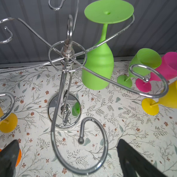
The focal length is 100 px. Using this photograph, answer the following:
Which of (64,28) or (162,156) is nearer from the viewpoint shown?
(64,28)

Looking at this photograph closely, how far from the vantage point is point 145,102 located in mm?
519

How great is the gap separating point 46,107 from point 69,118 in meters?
0.11

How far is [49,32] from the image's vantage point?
394 mm

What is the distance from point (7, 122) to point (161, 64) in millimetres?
620

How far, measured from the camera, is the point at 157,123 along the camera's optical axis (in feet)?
1.61

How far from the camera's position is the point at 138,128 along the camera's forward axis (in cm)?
46.3

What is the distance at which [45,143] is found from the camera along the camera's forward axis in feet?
1.17

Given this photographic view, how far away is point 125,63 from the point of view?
0.60 metres

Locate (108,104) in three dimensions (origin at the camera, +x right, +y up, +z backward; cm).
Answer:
(8.2, -6.9, -47.8)

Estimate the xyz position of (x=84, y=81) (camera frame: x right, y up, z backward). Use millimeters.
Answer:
(-13, 18, -288)

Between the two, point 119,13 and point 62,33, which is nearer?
point 119,13

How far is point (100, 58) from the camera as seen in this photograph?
0.23 metres

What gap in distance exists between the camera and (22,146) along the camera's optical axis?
331 mm

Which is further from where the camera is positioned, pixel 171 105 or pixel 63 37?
pixel 63 37

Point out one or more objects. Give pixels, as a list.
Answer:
- green wine glass (98, 68)

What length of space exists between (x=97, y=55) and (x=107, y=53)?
2.2 cm

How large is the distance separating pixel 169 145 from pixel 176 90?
0.750 feet
